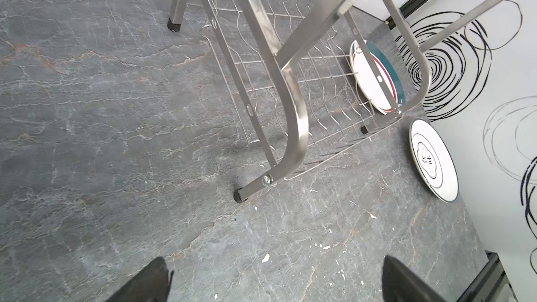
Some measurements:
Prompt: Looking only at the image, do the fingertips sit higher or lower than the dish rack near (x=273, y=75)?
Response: lower

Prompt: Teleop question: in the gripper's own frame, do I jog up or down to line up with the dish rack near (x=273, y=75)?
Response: up

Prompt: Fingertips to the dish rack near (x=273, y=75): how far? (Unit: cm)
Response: 12.4 cm

